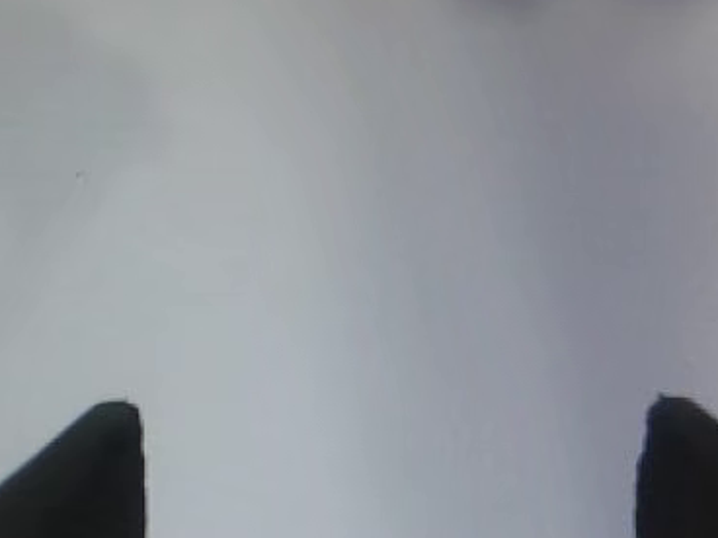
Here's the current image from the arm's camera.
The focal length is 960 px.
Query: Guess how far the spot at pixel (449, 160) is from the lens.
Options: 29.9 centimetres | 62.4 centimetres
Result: 29.9 centimetres
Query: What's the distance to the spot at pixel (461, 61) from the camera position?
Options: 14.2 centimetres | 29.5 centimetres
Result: 29.5 centimetres
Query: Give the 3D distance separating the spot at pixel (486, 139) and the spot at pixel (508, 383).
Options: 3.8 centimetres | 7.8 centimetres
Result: 7.8 centimetres
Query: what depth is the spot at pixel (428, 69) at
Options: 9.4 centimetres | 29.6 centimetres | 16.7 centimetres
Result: 29.6 centimetres
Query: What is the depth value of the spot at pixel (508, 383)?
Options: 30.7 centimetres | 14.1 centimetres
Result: 30.7 centimetres
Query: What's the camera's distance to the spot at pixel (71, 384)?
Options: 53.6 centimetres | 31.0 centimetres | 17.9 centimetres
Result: 31.0 centimetres
